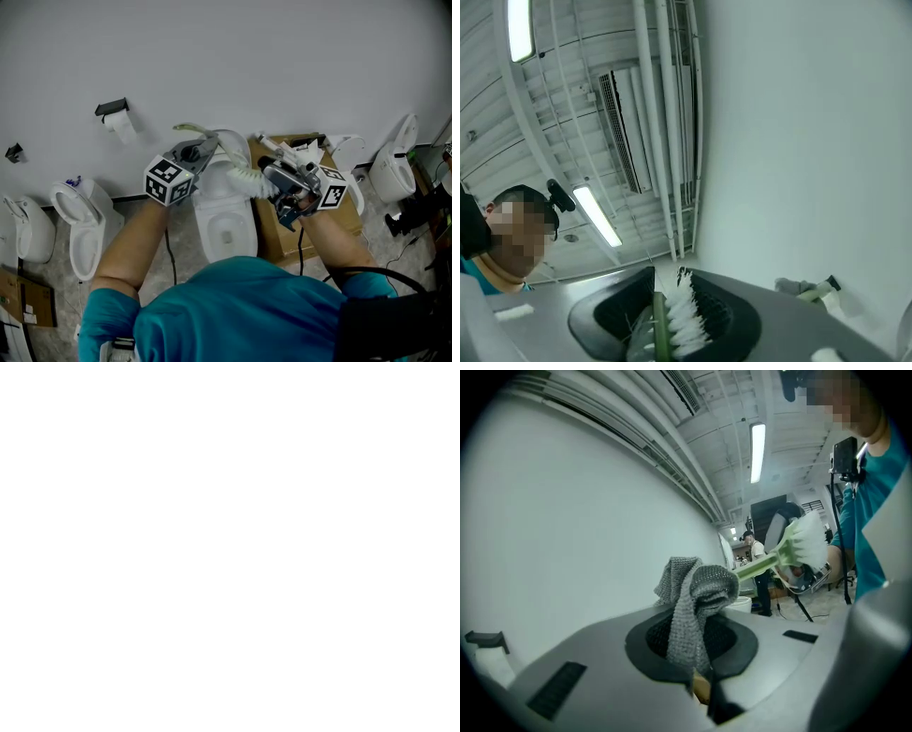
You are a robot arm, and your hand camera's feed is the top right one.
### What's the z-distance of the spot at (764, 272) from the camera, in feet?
3.1

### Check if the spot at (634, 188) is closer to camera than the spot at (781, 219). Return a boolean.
False

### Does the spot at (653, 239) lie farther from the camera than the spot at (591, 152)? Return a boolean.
True

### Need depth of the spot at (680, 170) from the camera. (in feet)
5.4

